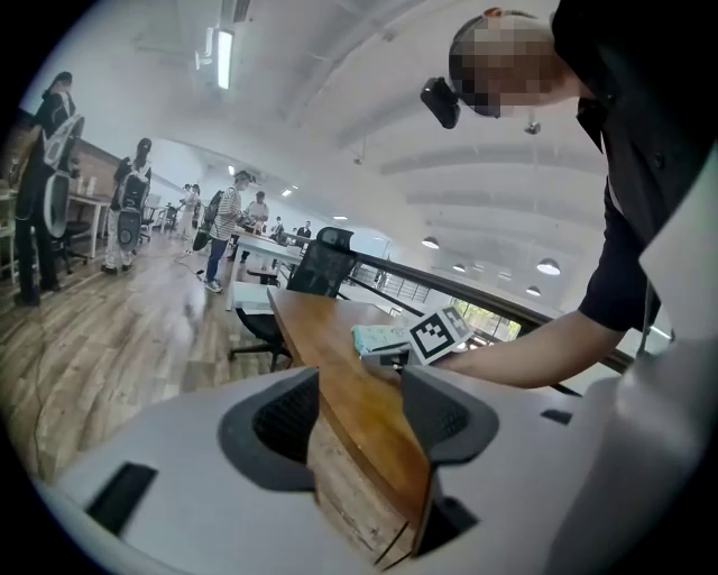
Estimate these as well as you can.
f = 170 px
> Depth estimate for the pouch located at <375, 336>, please. In m, please. A rough figure will do. Reply in plain English.
Relative to the camera, the pouch located at <375, 336> sits at a depth of 0.5 m.
> i need the depth for the point at <325, 169>
In m, please. A rough figure will do. Reply in plain English.
The depth of the point at <325, 169> is 3.5 m.
> Find the depth of the point at <277, 174>. In m, please. A rough figure will do. Reply in plain English.
Looking through the camera, the point at <277, 174> is about 3.0 m away.
> Is the point at <360, 332> more than 0.2 m from where the picture was taken? Return a boolean.
True
> From where the camera stands, is the point at <406, 176> or the point at <227, 294> closer? Reply in plain English.
From the camera's viewpoint, the closer of the point at <406, 176> and the point at <227, 294> is the point at <227, 294>.
> How far away does the point at <235, 353> sit from the point where this was shot? In m, please. A rough figure will do. Reply in plain English.
The range from the camera to the point at <235, 353> is 1.0 m.
